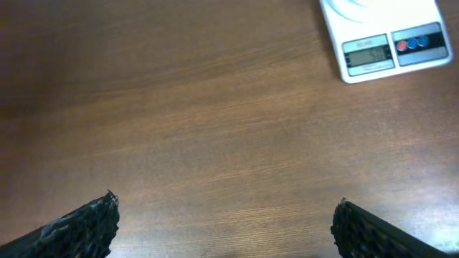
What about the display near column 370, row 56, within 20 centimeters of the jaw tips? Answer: no
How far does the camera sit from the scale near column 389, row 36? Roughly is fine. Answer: Looks like 34 centimeters.
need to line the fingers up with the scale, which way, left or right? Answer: From what I can see, right.
